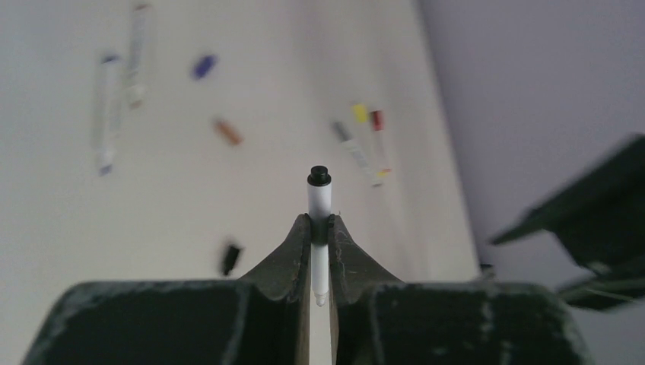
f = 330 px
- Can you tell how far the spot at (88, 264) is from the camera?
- Depth: 27.4 cm.
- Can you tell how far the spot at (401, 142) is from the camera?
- Depth: 62.1 cm.
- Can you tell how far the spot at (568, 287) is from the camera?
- Depth: 22.4 cm.
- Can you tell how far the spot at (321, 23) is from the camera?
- Depth: 53.4 cm.
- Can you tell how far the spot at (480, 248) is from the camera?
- Depth: 75.6 cm.
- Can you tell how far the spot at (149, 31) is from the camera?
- Depth: 34.6 cm.
